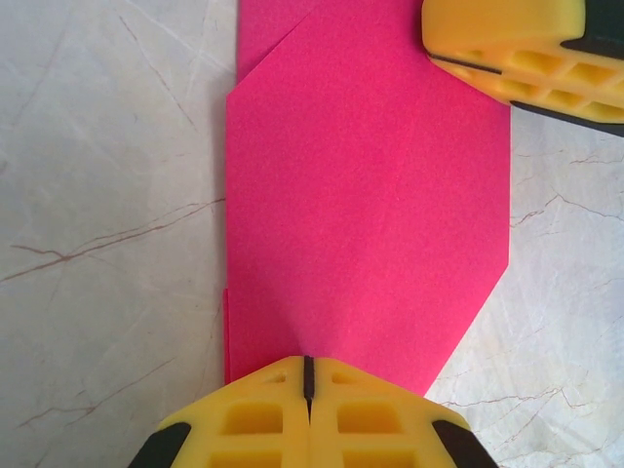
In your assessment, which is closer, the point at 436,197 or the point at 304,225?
the point at 304,225

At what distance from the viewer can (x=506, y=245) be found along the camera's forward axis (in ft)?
0.449

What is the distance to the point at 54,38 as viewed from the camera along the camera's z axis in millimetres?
64

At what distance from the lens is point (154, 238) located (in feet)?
0.247

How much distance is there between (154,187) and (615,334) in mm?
231

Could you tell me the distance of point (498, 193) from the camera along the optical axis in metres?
0.131

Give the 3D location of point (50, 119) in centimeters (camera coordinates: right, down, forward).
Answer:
(-4.4, -2.0, 6.5)

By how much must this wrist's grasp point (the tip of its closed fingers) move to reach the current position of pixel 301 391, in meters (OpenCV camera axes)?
(-0.002, -0.005, -0.020)

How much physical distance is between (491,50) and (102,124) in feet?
0.288

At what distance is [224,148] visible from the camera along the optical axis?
0.081 metres

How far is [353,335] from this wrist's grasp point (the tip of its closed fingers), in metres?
0.016

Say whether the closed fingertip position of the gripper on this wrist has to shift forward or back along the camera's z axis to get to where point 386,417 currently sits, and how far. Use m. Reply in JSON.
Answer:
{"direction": "back", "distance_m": 0.023}

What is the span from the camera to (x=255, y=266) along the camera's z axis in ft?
0.280

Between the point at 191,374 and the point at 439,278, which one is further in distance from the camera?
the point at 439,278

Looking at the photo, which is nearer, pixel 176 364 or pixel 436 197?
pixel 176 364

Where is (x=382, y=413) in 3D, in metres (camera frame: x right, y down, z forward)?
(0.014, 0.033, 0.071)

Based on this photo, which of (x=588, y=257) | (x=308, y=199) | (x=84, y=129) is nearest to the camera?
(x=84, y=129)

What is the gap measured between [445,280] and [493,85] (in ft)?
0.195

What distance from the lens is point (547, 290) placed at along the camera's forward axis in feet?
0.509

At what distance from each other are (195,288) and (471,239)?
0.295ft

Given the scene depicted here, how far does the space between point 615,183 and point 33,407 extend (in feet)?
0.764

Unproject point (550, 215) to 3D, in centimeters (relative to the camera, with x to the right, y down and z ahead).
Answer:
(9.7, -0.8, 15.1)

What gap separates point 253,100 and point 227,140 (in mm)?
11

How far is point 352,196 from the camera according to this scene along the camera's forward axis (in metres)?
0.097

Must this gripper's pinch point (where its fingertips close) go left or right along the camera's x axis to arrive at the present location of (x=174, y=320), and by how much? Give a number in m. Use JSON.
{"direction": "left", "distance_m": 0.028}

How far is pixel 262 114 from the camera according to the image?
8.4 cm

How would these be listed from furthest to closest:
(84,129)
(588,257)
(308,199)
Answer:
(588,257)
(308,199)
(84,129)
